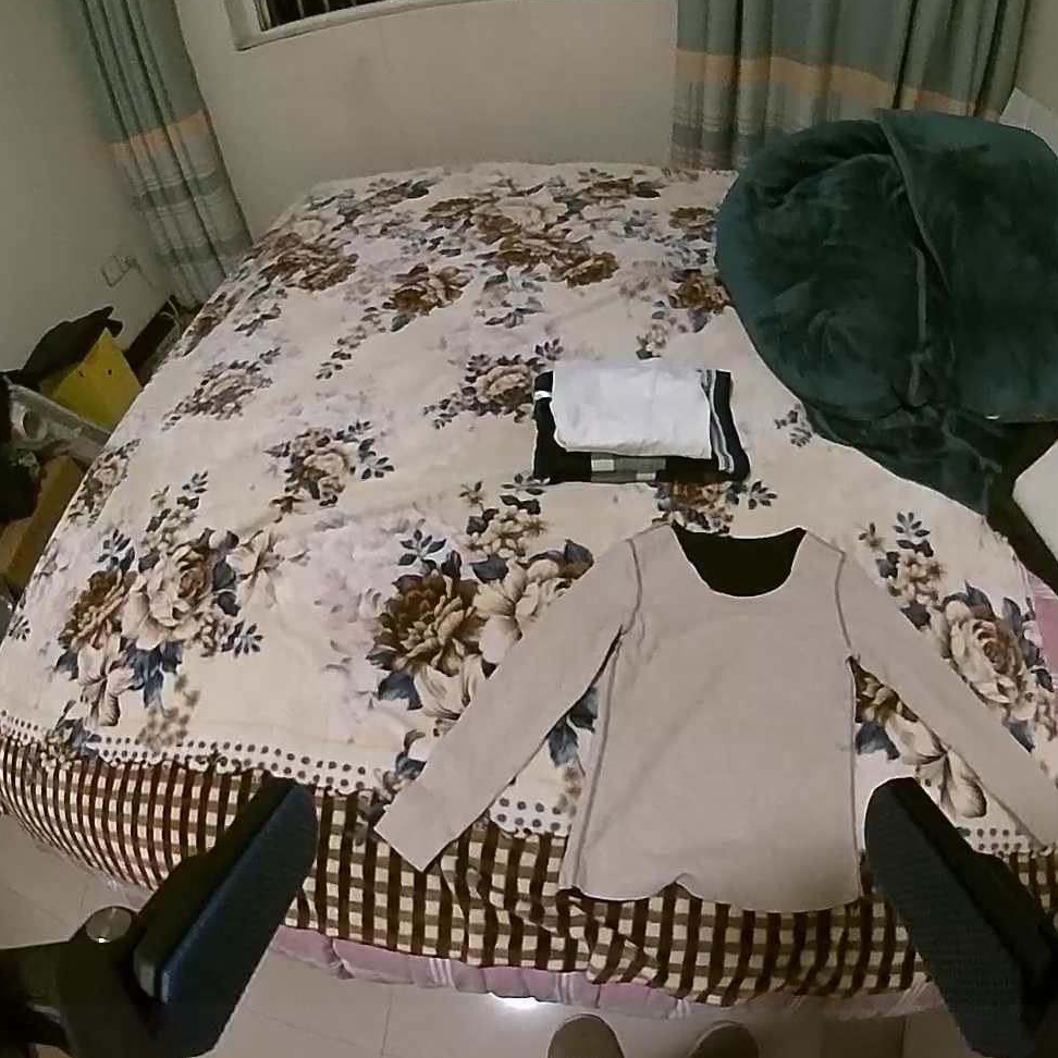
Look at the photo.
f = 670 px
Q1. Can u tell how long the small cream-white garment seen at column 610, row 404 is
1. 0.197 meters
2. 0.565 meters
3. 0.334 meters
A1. 1.

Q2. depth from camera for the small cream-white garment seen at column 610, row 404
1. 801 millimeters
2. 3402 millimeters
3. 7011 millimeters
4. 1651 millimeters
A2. 1.

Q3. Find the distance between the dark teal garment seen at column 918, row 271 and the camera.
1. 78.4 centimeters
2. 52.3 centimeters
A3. 1.

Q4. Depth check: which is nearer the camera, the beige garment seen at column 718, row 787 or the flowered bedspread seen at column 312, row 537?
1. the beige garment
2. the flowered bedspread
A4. 1.

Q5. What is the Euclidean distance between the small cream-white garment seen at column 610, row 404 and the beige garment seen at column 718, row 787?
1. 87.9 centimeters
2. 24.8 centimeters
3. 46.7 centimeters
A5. 3.

